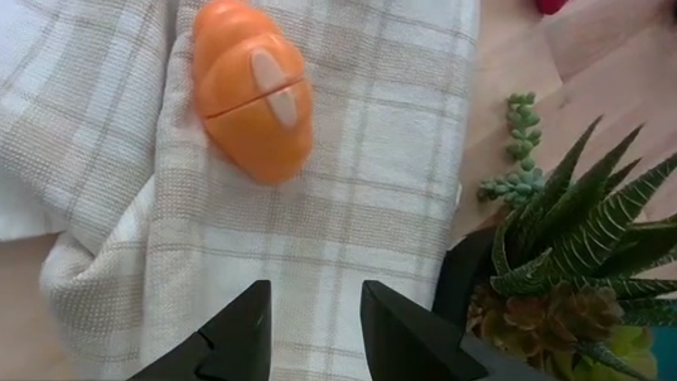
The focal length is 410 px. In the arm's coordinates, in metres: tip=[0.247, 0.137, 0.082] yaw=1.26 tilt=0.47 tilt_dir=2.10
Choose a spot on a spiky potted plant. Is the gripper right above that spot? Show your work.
Spiky potted plant: pixel (561, 278)
Spot straight below the gripper: (254, 273)
Gap right in the picture ≈ 0.105 m
Gap up in the picture ≈ 0.000 m
Picture right, in the arm's axes = (cos(yaw), sin(yaw)) = (cos(1.26), sin(1.26)) = (0.306, 0.952)
Picture up, in the arm's axes = (-sin(yaw), cos(yaw)) = (-0.952, 0.306)
Move = gap right × picture right + gap up × picture up = 0.105 × (0.306, 0.952) + 0.000 × (-0.952, 0.306) = (0.032, 0.100) m
New position = tip + move = (0.247, 0.137) + (0.032, 0.100) = (0.279, 0.237) m
Length of the move = √(0.032² + 0.100²) = 0.105 m
Lined up (within 0.02 m)? 0.105 ≥ 0.02, so no
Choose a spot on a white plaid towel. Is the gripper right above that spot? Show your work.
White plaid towel: pixel (359, 189)
Spot straight below the gripper: (254, 273)
Gap right in the picture ≈ 0.051 m
Gap up in the picture ≈ 0.038 m
Picture right, in the arm's axes = (cos(yaw), sin(yaw)) = (cos(1.26), sin(1.26)) = (0.306, 0.952)
Picture up, in the arm's axes = (-sin(yaw), cos(yaw)) = (-0.952, 0.306)
Move = gap right × picture right + gap up × picture up = 0.051 × (0.306, 0.952) + 0.038 × (-0.952, 0.306) = (-0.021, 0.060) m
New position = tip + move = (0.247, 0.137) + (-0.021, 0.060) = (0.226, 0.197) m
Length of the move = √((-0.021)² + 0.060²) = 0.064 m
Lined up (within 0.02 m)? 0.064 ≥ 0.02, so no
